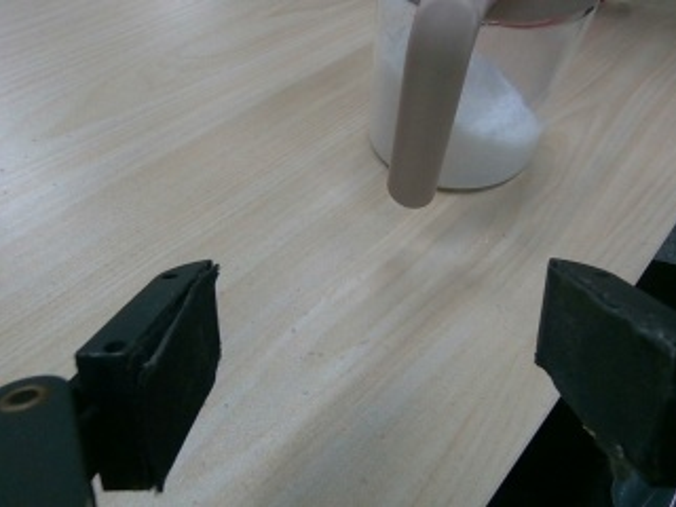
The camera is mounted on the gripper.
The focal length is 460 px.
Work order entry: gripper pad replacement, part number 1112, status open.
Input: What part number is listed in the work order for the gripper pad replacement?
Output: Part number 1112
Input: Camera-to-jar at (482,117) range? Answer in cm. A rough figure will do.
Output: 18 cm
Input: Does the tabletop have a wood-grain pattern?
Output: Yes, it has a light wood grain.
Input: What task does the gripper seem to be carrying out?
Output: It seems to be approaching a clear container by its handle, perhaps to pick it up.
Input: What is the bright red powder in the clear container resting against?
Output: The powder is white, not red; it rests against the container's side.
